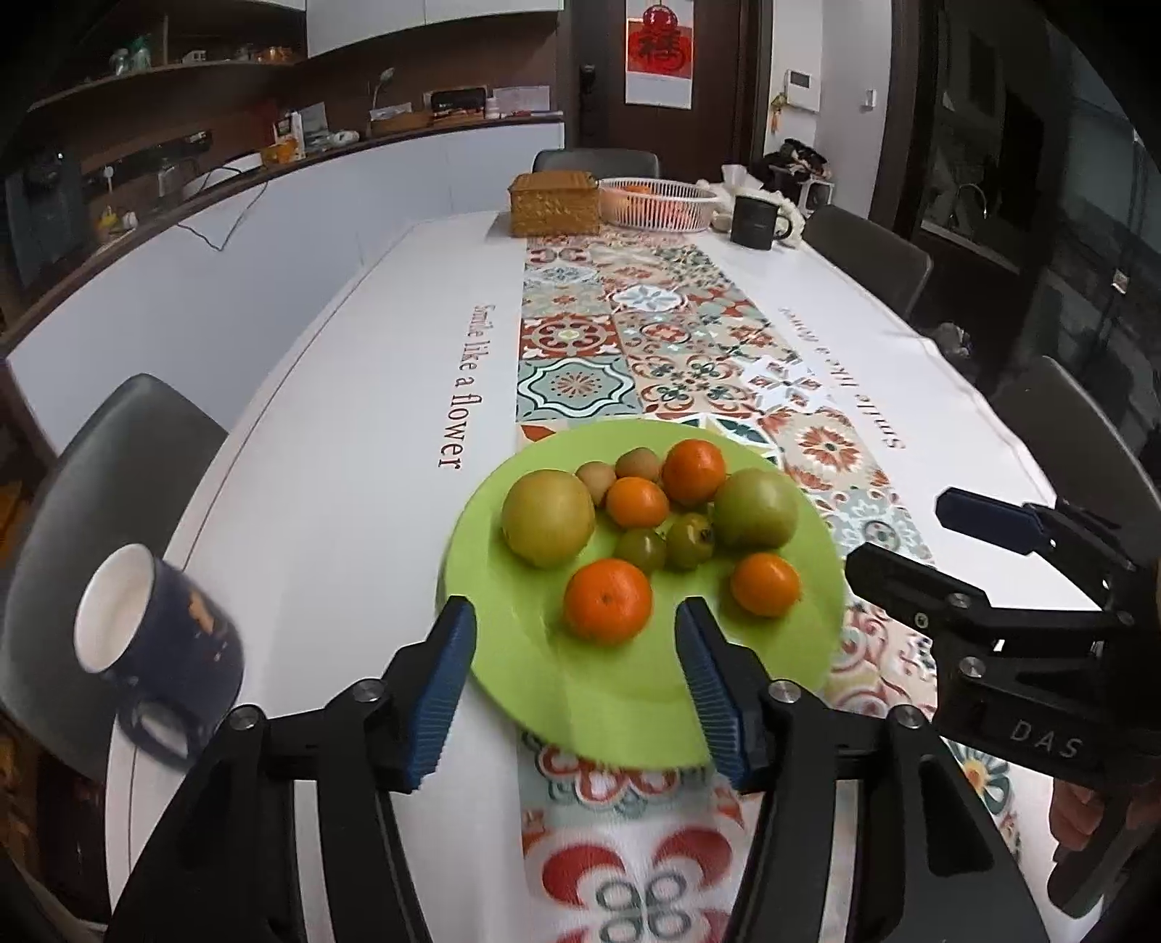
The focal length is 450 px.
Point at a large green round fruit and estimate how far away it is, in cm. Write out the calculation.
Location: (546, 519)
Opposite edges: (512, 551), (582, 482)
Apparent span = √((582 - 512)² + (551 - 482)²) = 98 px
Physical span ≈ 4.9 cm
Distance from the camera = focal length × physical span / apparent span = 450 × 4.9 / 98 = 22.5 cm
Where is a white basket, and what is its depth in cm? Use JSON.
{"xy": [671, 207], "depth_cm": 66.8}
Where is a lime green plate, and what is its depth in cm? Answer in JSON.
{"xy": [610, 705], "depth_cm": 18.1}
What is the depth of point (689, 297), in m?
0.497
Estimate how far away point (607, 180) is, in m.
0.780
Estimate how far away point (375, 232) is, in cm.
148.5
